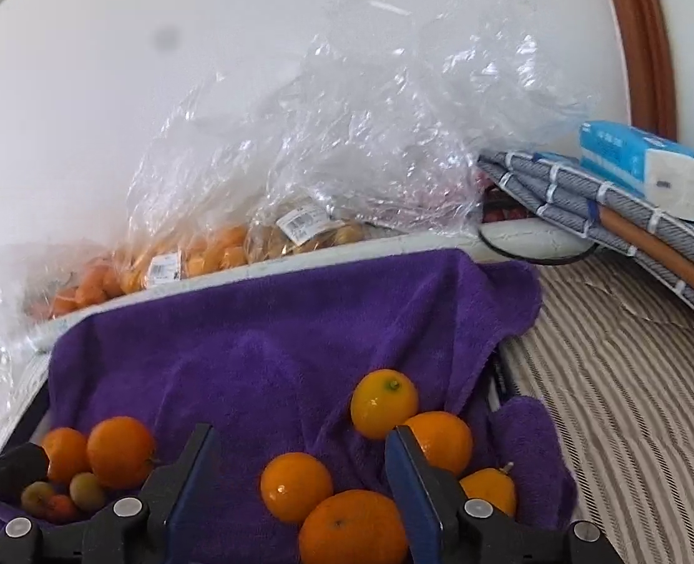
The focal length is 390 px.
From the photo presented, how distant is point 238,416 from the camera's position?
0.690 ft

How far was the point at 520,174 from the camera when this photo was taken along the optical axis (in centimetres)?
28.4

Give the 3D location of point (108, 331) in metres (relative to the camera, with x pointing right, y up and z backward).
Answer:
(-0.210, -0.039, -0.292)

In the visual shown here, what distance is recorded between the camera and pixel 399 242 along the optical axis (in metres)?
0.283

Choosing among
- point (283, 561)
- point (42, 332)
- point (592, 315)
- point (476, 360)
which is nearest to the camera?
point (283, 561)

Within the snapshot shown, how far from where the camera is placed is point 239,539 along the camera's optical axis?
142mm

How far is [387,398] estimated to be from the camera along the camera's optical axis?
166mm

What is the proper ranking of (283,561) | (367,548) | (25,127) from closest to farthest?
(367,548) < (283,561) < (25,127)

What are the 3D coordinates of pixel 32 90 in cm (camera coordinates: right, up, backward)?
(-39.9, 28.0, -33.5)

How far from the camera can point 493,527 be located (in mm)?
66

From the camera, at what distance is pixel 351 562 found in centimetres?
10.5

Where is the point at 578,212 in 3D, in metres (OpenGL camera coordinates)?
(0.172, 0.056, -0.246)

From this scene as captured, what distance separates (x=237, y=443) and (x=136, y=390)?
113 mm

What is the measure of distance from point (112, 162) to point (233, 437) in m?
0.393

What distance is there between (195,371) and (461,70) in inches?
11.07

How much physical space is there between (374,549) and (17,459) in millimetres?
189

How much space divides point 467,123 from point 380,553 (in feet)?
0.877

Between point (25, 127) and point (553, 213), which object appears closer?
point (553, 213)

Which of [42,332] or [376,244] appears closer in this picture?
[376,244]

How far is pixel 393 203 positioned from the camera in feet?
0.984

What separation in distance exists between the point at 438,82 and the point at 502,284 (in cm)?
14.9

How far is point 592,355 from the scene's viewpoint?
0.197 m

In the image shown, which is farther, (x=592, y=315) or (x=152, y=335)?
(x=152, y=335)
